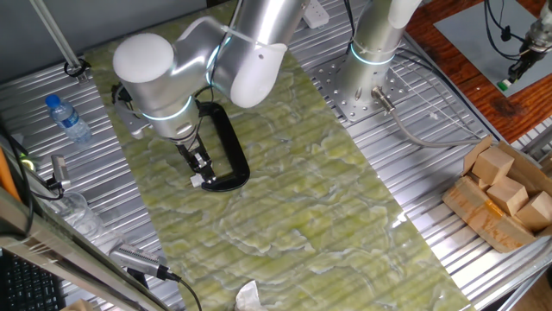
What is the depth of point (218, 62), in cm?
64.8
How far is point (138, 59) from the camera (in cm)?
58.5
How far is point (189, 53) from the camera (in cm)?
63.7
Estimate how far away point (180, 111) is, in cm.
72.6
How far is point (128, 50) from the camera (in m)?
0.587
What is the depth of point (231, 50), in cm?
63.9
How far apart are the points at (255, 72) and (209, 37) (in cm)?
10.3
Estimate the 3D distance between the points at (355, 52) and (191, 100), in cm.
53.2
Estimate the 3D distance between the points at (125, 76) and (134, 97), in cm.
6.1
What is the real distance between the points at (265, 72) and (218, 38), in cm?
9.8
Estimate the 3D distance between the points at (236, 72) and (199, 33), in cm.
9.8
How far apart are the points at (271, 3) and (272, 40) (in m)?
0.053
